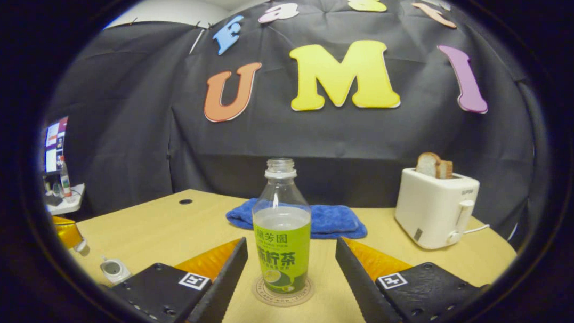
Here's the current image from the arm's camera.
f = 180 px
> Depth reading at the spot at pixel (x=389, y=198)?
Approx. 0.469 m.
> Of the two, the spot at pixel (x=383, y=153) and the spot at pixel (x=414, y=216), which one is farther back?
The spot at pixel (x=383, y=153).
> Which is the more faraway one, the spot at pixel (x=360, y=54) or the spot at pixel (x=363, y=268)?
The spot at pixel (x=360, y=54).
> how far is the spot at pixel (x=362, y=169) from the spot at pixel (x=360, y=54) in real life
Approx. 0.460 m.
